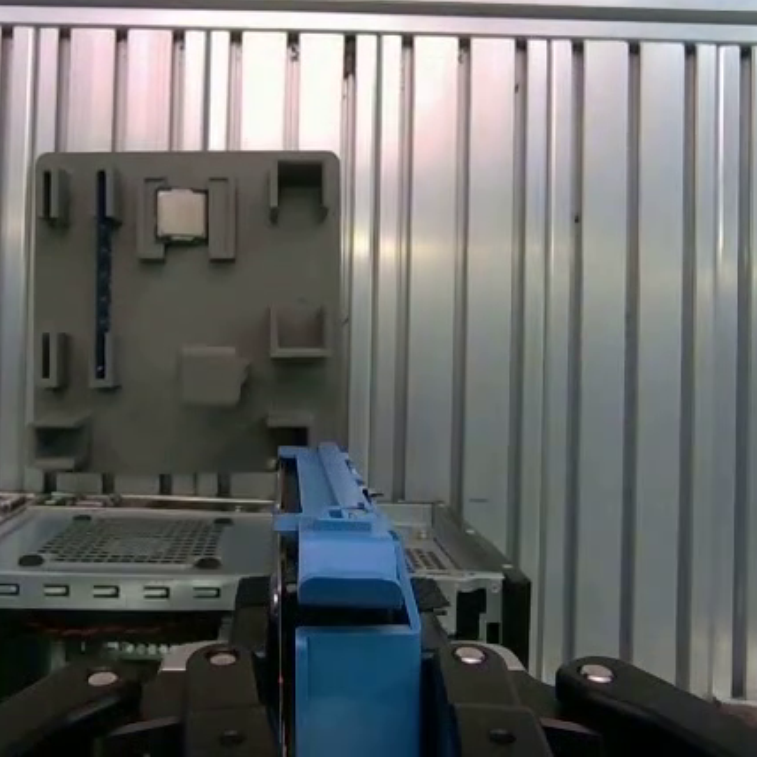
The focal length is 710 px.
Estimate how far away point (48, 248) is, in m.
0.476
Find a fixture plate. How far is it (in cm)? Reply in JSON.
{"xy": [186, 289], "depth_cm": 47.5}
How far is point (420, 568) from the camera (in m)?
0.325
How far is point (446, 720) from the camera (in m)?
0.102
